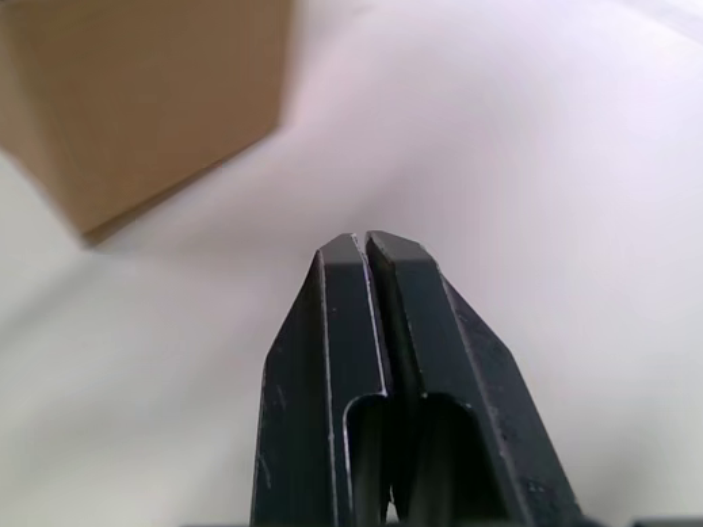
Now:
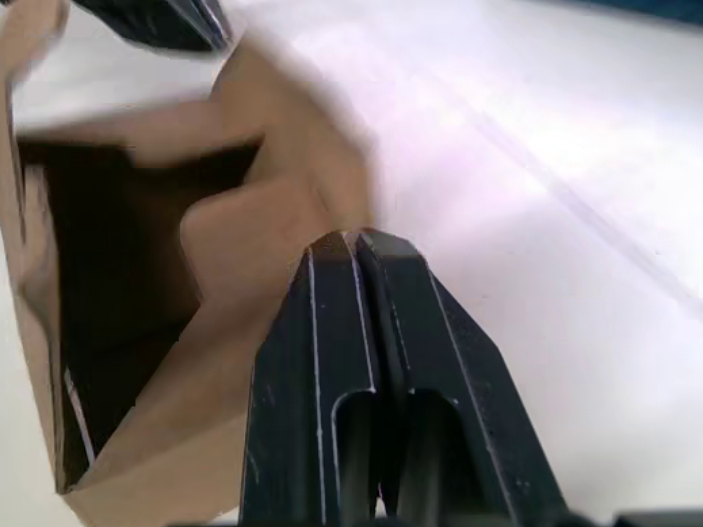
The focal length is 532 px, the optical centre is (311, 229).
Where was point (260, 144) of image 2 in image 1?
out of view
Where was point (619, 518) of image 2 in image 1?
on the gripper
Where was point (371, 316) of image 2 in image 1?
on the gripper
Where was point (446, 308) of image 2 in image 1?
on the gripper
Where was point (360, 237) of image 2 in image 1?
on the gripper
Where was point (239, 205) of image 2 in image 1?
out of view
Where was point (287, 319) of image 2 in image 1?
on the gripper
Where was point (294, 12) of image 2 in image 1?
out of view
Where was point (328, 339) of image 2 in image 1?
on the gripper
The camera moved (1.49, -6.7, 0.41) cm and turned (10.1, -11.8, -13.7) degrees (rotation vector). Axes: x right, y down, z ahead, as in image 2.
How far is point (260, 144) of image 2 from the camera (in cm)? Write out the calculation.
Same point in image 1: out of view, so can't triangulate
Depth by eye ≈ 13.7 cm
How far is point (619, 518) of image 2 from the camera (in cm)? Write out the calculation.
Same point in image 1: it moves with the camera, so can't triangulate
Depth by eye ≈ 5.3 cm
